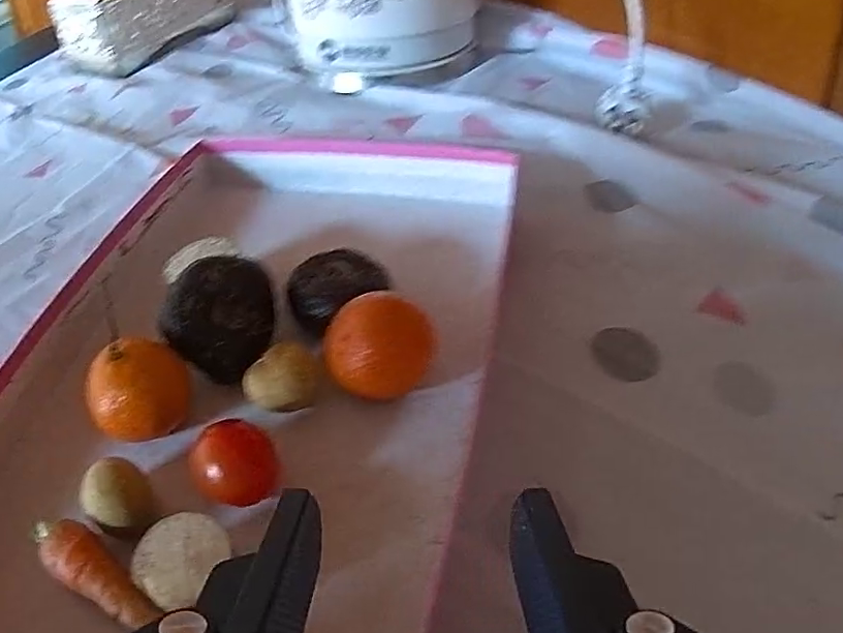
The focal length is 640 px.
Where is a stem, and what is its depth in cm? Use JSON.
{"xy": [113, 351], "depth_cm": 21.5}
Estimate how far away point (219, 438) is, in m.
0.201
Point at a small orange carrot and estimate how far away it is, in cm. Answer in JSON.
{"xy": [93, 568], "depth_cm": 17.3}
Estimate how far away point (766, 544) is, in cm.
19.2
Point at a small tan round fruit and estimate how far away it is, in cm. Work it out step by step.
Position in the image: (282, 374)
Endpoints: (259, 408), (314, 352)
Size in pixels = √((314 − 259)² + (408 − 352)²) = 78 px
Physical size ≈ 2.9 cm
Depth = focal length × physical size ÷ size in pixels = 640 × 2.9 ÷ 78 = 23.8 cm
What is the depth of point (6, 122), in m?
0.501
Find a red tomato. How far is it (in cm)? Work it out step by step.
Position in the image: (235, 462)
Endpoints: (217, 422), (249, 506)
Size in pixels = √((249 − 217)² + (506 − 422)²) = 90 px
Physical size ≈ 3.0 cm
Depth = focal length × physical size ÷ size in pixels = 640 × 3.0 ÷ 90 = 21.3 cm
